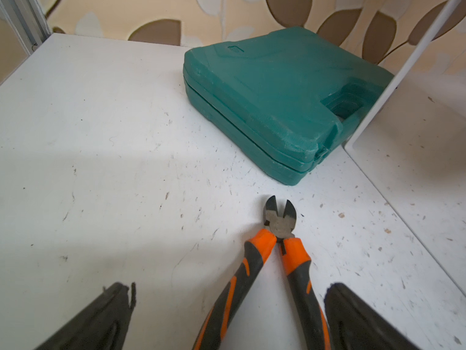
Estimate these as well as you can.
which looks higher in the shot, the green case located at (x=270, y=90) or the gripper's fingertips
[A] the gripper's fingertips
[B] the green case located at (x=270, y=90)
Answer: [B] the green case located at (x=270, y=90)
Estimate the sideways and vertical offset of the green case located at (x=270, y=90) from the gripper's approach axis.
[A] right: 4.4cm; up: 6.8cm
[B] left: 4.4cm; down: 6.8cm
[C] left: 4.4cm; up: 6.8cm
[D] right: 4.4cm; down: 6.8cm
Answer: [A] right: 4.4cm; up: 6.8cm
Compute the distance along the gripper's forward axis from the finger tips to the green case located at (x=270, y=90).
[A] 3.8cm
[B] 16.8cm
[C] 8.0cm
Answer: [B] 16.8cm
